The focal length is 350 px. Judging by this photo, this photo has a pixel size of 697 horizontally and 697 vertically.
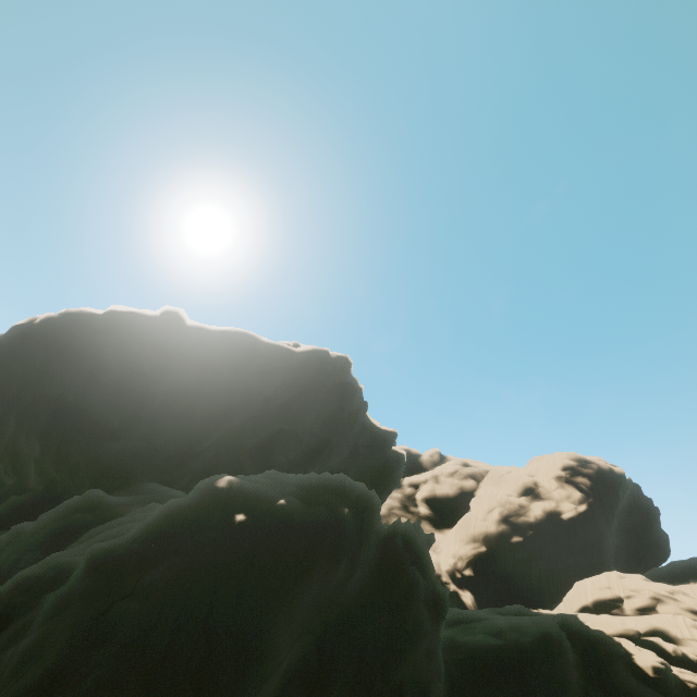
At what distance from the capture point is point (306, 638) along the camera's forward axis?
12750mm

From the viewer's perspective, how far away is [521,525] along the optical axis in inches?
2677

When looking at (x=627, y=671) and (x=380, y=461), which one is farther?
(x=380, y=461)

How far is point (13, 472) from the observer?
27.9 m

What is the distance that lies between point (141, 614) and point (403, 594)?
9034 millimetres

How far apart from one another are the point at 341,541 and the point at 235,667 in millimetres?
4650

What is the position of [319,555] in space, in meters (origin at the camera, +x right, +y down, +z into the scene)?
(-1.02, 7.30, 12.27)

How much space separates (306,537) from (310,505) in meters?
1.91

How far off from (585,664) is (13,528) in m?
31.6

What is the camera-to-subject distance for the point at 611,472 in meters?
76.3

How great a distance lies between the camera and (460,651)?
1620 cm

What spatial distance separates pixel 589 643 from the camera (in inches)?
738

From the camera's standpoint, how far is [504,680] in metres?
15.5

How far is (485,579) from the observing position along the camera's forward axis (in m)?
64.4

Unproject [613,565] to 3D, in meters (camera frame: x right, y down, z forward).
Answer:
(52.03, 42.63, 68.38)

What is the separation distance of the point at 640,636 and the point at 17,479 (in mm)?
45747

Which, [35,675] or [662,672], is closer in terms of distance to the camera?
[35,675]

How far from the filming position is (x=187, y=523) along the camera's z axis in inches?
480

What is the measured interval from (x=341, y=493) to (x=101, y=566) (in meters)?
9.18

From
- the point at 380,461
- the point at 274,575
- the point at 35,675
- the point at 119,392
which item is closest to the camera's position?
the point at 35,675

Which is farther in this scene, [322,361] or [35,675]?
[322,361]

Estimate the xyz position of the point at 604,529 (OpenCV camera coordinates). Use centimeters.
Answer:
(4871, 3444, 6619)

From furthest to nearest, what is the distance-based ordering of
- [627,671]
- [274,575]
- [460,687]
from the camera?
1. [627,671]
2. [460,687]
3. [274,575]
